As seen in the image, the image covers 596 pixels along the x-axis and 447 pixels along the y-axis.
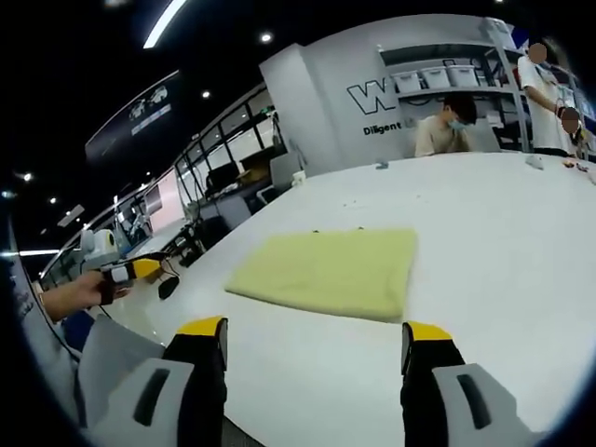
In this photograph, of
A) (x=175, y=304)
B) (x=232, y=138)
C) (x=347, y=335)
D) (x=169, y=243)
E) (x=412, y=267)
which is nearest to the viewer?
(x=347, y=335)

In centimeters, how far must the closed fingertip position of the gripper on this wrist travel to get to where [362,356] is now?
11.8

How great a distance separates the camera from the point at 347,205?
2.011 feet

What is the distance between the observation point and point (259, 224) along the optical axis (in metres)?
0.756

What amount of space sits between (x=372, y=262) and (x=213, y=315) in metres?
0.325

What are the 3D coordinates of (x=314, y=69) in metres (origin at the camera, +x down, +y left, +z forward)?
(-2.373, -0.094, 2.117)

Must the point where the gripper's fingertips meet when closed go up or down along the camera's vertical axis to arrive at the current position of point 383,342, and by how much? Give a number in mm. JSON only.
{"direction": "down", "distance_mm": 73}

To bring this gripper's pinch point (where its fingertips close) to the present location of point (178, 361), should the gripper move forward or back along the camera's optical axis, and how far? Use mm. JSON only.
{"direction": "back", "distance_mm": 72}

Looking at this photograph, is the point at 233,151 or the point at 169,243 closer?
the point at 169,243

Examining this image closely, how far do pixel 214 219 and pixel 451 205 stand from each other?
2748mm

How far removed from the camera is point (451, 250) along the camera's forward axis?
272 mm

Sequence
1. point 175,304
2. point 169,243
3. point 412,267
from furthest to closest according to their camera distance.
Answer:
point 169,243
point 175,304
point 412,267

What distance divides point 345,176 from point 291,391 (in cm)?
97.3

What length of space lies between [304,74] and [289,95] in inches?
15.42

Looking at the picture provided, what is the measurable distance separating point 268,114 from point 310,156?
5.261 ft

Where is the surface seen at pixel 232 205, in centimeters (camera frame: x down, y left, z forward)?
(-35.6, 96.2, 237.2)

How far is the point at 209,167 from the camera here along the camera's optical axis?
4590 millimetres

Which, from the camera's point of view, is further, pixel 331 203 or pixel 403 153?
pixel 403 153

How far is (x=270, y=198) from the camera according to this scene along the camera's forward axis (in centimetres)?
246.2

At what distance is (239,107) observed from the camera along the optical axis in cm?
339.6

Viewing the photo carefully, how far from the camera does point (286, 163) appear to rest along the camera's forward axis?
239.4cm

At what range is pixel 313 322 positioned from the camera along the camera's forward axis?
0.860 feet

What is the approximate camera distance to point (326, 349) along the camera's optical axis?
21.4 centimetres

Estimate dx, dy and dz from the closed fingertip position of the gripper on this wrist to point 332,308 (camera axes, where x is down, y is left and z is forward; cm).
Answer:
(5.4, -2.5, 14.2)

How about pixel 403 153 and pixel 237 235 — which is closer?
pixel 237 235

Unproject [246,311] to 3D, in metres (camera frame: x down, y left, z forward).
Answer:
(0.143, 0.112, 0.328)

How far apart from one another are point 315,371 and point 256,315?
157 millimetres
